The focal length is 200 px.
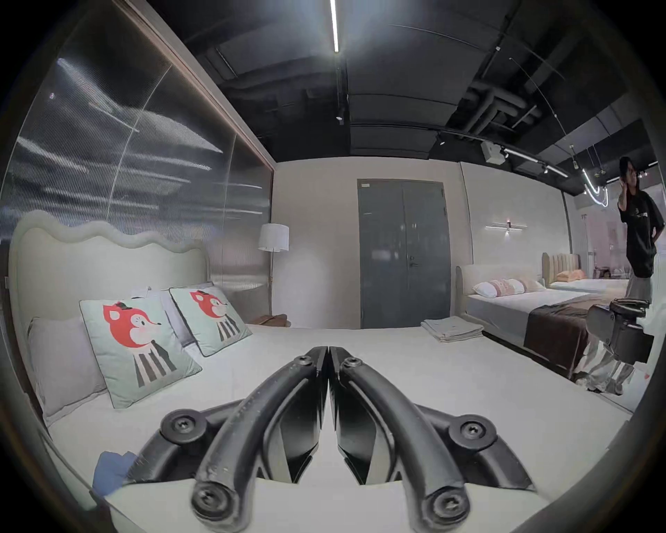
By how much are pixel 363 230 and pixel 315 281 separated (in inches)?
40.97

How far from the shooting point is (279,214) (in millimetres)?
3016

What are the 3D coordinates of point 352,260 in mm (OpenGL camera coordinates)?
(282, 91, -2902)

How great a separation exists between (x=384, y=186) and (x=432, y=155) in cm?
115.3

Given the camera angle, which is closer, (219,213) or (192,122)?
(192,122)

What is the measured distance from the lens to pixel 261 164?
2590mm

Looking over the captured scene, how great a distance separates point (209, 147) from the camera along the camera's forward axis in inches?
55.88

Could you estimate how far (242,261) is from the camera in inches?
84.80

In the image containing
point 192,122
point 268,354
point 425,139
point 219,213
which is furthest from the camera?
point 425,139

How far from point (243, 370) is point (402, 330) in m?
0.982

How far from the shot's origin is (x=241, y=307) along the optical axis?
2064 mm

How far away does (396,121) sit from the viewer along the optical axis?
2.036 m

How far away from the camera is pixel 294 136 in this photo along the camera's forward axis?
10.019 feet

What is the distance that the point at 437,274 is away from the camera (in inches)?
109.70

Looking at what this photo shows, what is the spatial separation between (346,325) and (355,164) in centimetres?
255.4

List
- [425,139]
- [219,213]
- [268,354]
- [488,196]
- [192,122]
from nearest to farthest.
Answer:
[268,354]
[192,122]
[219,213]
[425,139]
[488,196]

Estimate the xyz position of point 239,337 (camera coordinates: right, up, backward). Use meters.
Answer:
(-0.544, -0.416, -1.015)

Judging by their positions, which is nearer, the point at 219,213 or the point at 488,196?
the point at 219,213

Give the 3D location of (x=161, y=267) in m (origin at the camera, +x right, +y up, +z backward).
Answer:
(-1.085, -0.009, -0.936)

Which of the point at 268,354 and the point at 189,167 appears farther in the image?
the point at 189,167

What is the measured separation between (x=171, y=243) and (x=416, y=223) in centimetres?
303.4

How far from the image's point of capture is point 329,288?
2912 mm

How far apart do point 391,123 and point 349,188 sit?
1.197 metres
